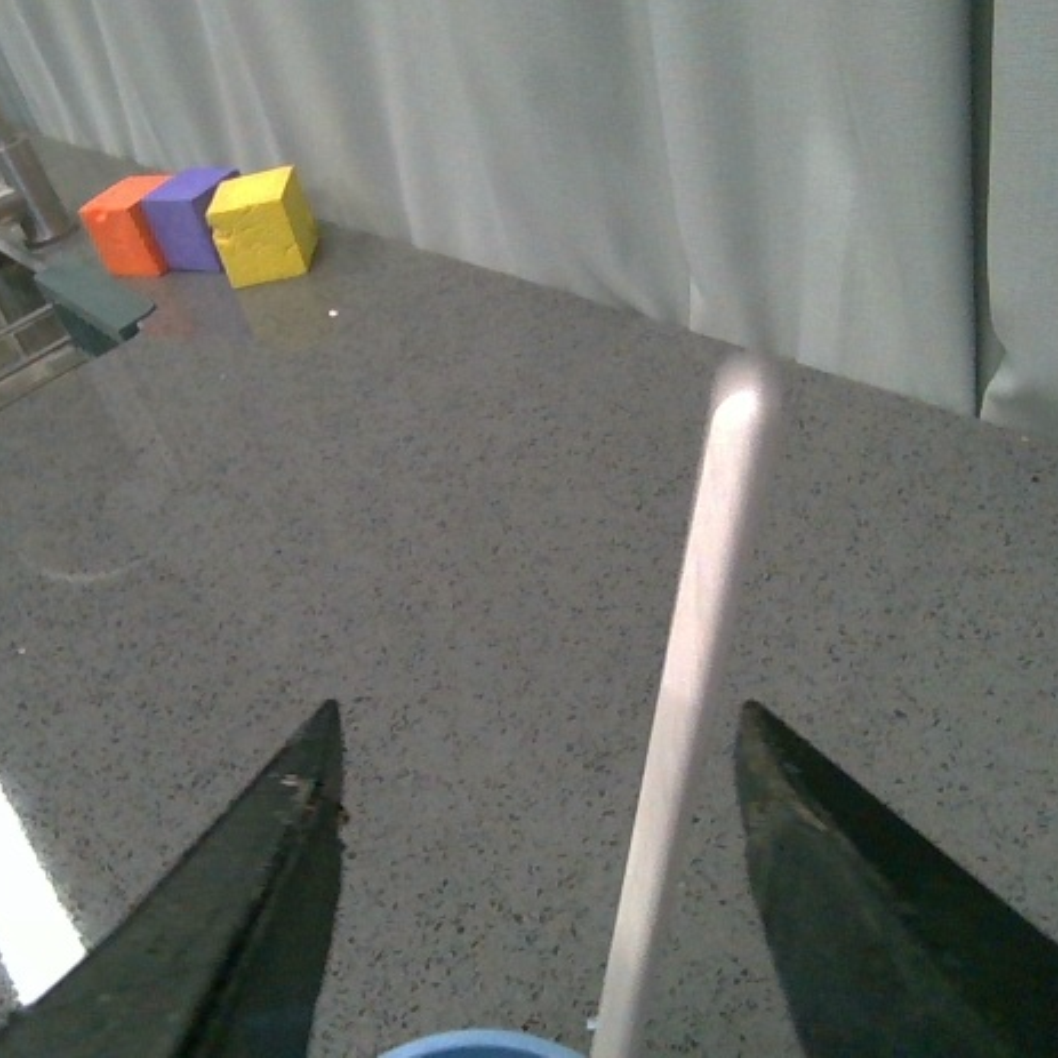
Operator: With the gripper opened to 0.05 meters, will the yellow cube fit between the fingers? Reply YES or NO.
Robot: NO
Operator: Find the depth of the yellow cube. In metres, please. No need to be exact.
Robot: 0.67 meters
